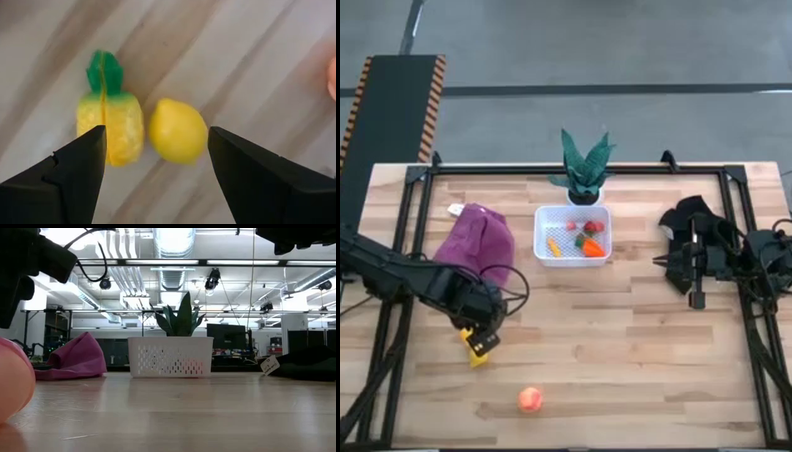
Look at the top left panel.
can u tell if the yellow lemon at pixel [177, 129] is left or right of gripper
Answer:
Right
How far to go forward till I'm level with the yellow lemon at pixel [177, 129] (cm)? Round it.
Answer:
8 cm
